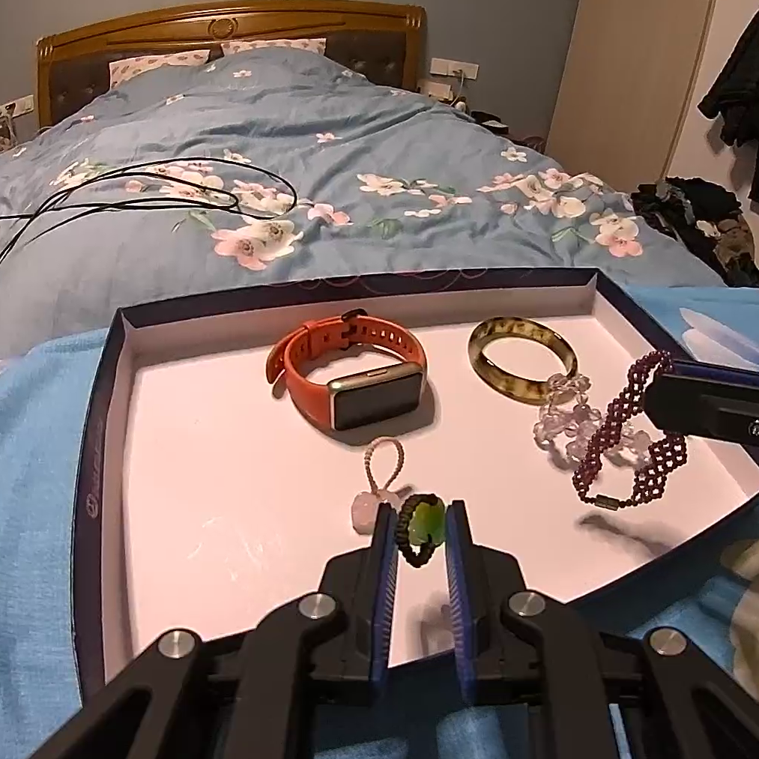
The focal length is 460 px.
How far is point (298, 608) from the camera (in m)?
0.077
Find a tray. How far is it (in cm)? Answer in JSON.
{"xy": [213, 503], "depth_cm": 16.2}
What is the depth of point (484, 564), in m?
0.095
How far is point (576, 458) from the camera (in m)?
0.205
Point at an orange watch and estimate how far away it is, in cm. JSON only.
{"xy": [384, 392], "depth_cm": 19.3}
